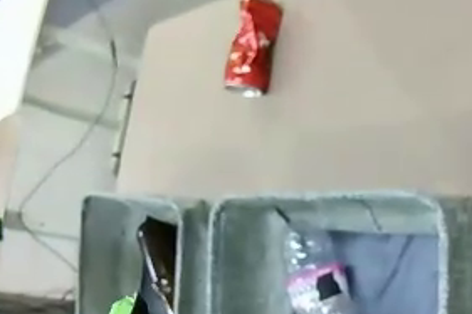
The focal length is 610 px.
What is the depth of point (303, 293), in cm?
60.5
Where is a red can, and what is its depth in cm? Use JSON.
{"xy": [249, 68], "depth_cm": 76.1}
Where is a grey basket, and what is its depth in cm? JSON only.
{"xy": [111, 256], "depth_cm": 88.9}
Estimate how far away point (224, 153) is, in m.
0.829
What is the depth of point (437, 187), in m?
0.560
